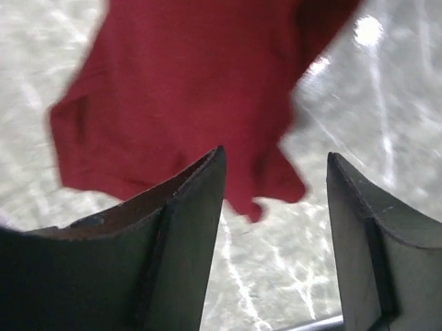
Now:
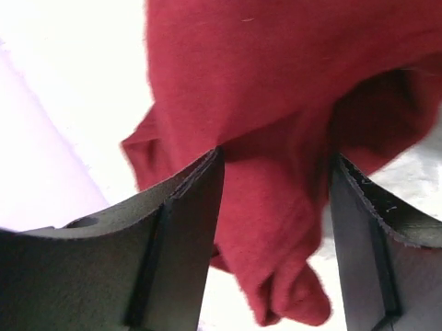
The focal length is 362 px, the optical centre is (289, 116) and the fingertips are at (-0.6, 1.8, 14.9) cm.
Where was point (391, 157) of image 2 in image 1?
[335, 32]
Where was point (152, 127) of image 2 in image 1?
[85, 84]
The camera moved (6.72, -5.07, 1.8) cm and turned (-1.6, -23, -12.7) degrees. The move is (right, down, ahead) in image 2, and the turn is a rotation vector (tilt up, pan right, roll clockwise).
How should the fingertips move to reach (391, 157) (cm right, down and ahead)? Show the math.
In image 1: (335, 32)
Lens distortion: small
Without the rotation = (335, 32) rotated by (1.6, 23, 12.7) degrees = (523, 39)
Disparity in x = 523 − 391 = 132 px
Pixels from centre = 523 − 289 = 234 px
Depth = (focal length × move right − pixels from centre × move ahead) / disparity = (362 × 6.72 − 234 × 1.8) / 132 = (2432.64 − 421.2) / 132 = 2011.44 / 132 = 15.2 cm
Right of the camera = (x − centre x) × depth / focal length = (391 − 289) × 15.2 / 362 = 4.3 cm
Down from the camera = (y − centre y) × depth / focal length = (157 − 116) × 15.2 / 362 = 1.7 cm
Offset = (right, down, depth) − fingertips = (4.3, 1.7, 15.2) − (-0.6, 1.8, 14.9) = (4.9, -0.1, 0.3) cm
If I closed now, would that point be between the fingertips? maybe
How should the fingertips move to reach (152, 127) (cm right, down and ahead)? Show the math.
In image 1: (85, 84)
Lens distortion: small
Without the rotation = (85, 84) rotated by (1.6, 23, 12.7) degrees = (258, 54)
Disparity in x = 258 − 152 = 106 px
Pixels from centre = 258 − 289 = -31 px
Depth = (focal length × move right − pixels from centre × move ahead) / disparity = (362 × 6.72 − (-31) × 1.8) / 106 = (2432.64 − (-55.8)) / 106 = 2488.44 / 106 = 23.5 cm
Right of the camera = (x − centre x) × depth / focal length = (152 − 289) × 23.5 / 362 = -8.9 cm
Down from the camera = (y − centre y) × depth / focal length = (127 − 116) × 23.5 / 362 = 0.7 cm
Offset = (right, down, depth) − fingertips = (-8.9, 0.7, 23.5) − (-0.6, 1.8, 14.9) = (-8.3, -1.1, 8.6) cm
If I closed now, would that point be between the fingertips? no
